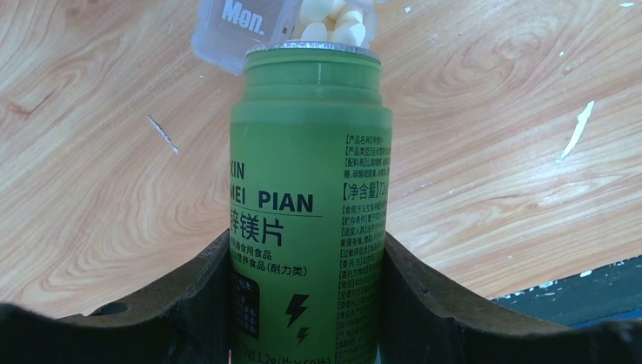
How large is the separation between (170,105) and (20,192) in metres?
0.111

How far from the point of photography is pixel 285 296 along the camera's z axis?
0.327 ft

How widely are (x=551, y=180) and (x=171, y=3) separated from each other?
0.196m

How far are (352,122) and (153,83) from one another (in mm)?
110

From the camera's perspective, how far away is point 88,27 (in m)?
0.150

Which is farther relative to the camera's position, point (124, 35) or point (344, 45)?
point (124, 35)

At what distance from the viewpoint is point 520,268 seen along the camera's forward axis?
239 mm

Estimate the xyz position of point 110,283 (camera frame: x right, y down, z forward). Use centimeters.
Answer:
(-14.5, 7.0, 25.2)

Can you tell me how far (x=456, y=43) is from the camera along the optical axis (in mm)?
154

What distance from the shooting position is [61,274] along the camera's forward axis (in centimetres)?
24.6

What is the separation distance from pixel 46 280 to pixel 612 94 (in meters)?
0.345

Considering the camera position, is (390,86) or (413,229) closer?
(390,86)

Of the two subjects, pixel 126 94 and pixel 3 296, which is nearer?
pixel 126 94

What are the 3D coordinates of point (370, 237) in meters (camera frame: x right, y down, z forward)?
(0.014, 0.016, 0.106)

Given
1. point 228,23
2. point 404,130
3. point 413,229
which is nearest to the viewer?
point 228,23

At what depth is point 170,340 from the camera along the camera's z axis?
0.208 feet

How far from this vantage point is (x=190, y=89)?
0.546 ft

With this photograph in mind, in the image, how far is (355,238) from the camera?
0.102 meters

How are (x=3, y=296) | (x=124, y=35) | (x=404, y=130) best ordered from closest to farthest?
(x=124, y=35) → (x=404, y=130) → (x=3, y=296)

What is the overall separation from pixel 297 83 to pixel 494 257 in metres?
0.191

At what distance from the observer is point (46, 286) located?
10.01 inches

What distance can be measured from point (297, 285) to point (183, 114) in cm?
11.1

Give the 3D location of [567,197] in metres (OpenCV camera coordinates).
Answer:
(0.132, 0.008, 0.203)
